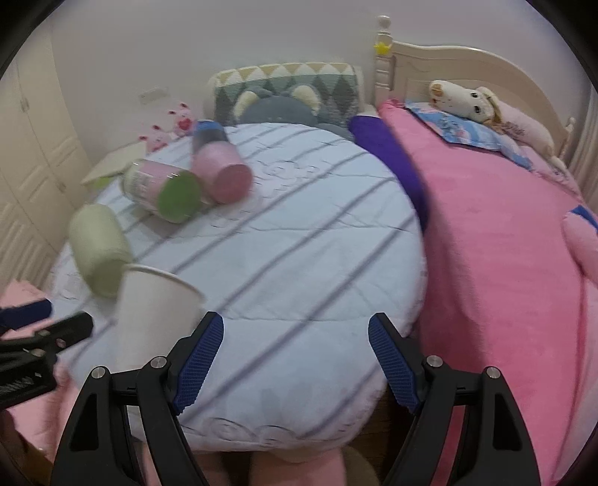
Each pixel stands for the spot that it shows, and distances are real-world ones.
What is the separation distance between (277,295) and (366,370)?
0.094 meters

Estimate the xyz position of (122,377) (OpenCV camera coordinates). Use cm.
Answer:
(-6.6, 4.6, 6.0)

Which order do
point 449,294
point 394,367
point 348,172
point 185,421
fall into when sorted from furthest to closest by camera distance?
point 449,294
point 348,172
point 185,421
point 394,367

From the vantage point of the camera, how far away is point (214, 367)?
0.154 m

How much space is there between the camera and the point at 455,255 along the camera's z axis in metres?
0.418

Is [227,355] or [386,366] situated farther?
[227,355]

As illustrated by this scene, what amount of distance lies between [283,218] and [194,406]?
19.9cm

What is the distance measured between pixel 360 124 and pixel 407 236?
0.756 metres

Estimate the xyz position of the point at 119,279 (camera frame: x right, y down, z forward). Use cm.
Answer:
(-17.9, 2.4, 18.5)

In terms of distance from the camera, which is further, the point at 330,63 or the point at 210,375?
the point at 330,63

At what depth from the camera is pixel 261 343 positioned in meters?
0.165

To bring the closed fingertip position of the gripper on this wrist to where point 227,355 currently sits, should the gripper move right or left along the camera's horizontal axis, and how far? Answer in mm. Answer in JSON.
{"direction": "left", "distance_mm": 53}

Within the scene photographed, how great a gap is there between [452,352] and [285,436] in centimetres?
43.1

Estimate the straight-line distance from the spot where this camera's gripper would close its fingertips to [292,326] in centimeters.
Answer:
4.6

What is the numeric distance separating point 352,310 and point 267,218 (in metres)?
0.135

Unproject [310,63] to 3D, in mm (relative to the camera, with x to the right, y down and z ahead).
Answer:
(74, -905, 803)

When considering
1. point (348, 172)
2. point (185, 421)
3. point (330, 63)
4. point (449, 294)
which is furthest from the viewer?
point (330, 63)

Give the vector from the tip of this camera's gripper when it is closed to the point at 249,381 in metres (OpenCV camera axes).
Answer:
(-0.034, 0.054, 0.017)

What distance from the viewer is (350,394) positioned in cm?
14.4

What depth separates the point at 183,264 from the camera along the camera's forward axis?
0.219 m

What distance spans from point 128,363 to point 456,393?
6.89 inches

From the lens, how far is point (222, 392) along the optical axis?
0.142 meters

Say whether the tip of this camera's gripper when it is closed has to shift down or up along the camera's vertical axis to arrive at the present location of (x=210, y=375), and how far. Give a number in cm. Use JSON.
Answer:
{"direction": "down", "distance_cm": 5.4}

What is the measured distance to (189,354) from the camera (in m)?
0.077

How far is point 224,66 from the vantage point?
0.859 metres

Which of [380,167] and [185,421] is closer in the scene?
[185,421]

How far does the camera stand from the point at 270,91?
0.771 m
